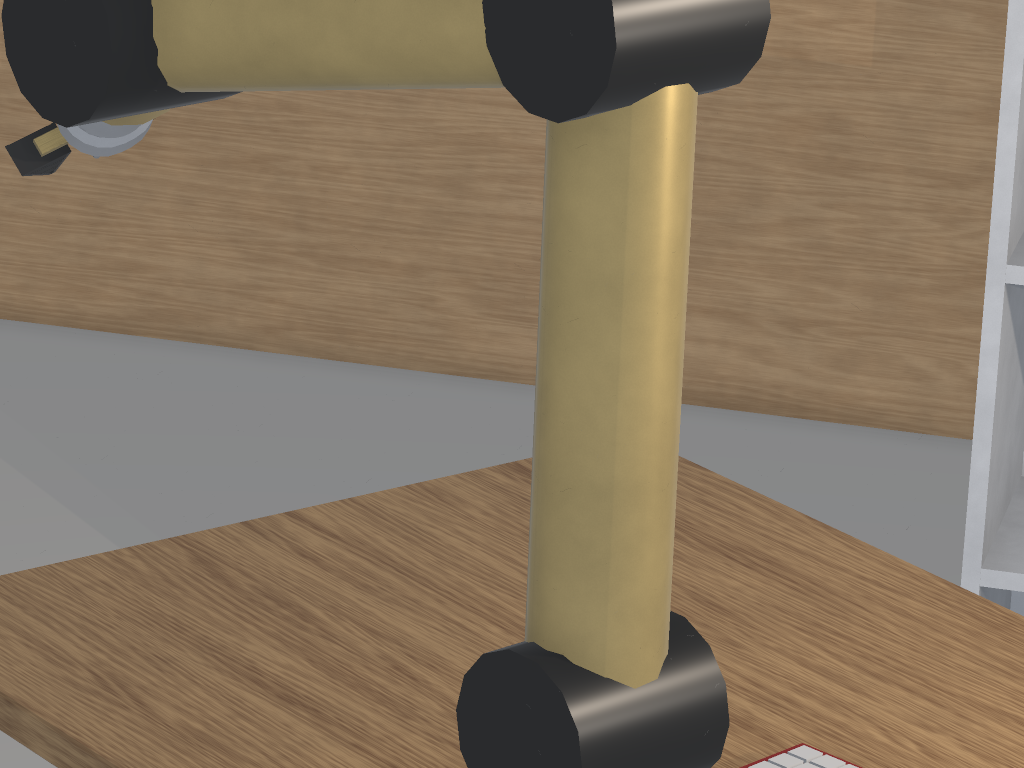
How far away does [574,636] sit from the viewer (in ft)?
8.365

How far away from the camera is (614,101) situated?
2.429 meters

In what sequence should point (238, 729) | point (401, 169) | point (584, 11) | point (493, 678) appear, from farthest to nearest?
point (401, 169)
point (238, 729)
point (493, 678)
point (584, 11)

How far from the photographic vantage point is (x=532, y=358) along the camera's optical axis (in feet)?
18.592

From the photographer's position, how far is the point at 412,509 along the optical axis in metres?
3.261

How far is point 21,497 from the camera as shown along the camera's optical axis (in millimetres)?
5214

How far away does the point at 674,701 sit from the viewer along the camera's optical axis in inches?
101.48

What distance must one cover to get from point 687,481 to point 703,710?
29.86 inches

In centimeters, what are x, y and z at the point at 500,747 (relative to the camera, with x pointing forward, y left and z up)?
(258.4, 0.7, -21.3)

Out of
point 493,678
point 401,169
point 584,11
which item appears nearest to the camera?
point 584,11

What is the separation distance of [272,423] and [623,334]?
303.1 cm

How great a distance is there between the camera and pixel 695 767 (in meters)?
2.609

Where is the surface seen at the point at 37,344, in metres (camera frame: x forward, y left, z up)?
(5.746, 0.618, 0.051)

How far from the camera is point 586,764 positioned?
2.534 metres

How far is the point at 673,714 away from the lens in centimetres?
257.8

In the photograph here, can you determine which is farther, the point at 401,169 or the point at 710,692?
the point at 401,169

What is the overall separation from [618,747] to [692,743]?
62 millimetres

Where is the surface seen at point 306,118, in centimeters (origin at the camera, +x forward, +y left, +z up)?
(564.3, 26.3, 33.9)

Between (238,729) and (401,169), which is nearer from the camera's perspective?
(238,729)

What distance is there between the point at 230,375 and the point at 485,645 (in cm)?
267.3

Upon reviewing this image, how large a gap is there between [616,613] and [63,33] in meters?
0.475

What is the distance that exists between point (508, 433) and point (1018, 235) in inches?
76.82
